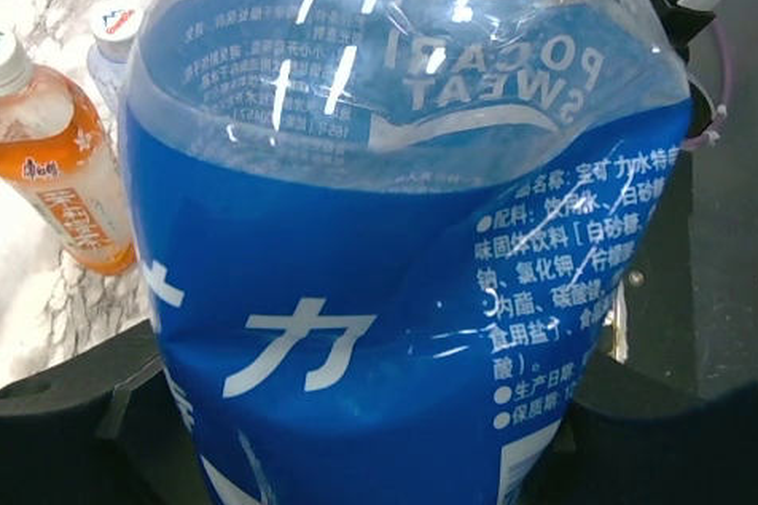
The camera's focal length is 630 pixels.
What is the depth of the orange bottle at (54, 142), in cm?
34.0
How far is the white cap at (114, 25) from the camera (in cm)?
36.5
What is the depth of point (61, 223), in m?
0.39
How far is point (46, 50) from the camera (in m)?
0.57
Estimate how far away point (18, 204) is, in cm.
49.3
